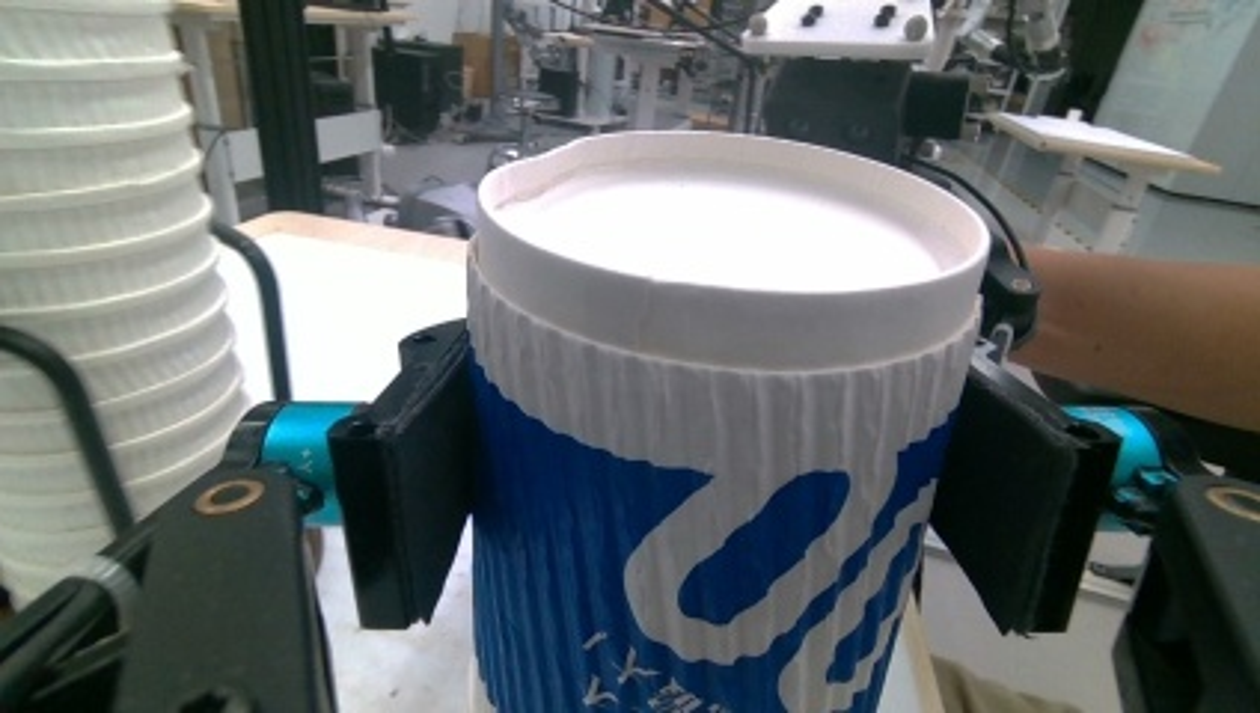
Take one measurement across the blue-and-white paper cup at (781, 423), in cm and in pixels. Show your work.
Real size ≈ 5.5 cm
Edges: (482, 423), (949, 423)
Size in pixels = 949 - 482 = 467 px
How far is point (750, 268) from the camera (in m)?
0.067
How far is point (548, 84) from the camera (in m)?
4.241
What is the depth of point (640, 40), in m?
1.439
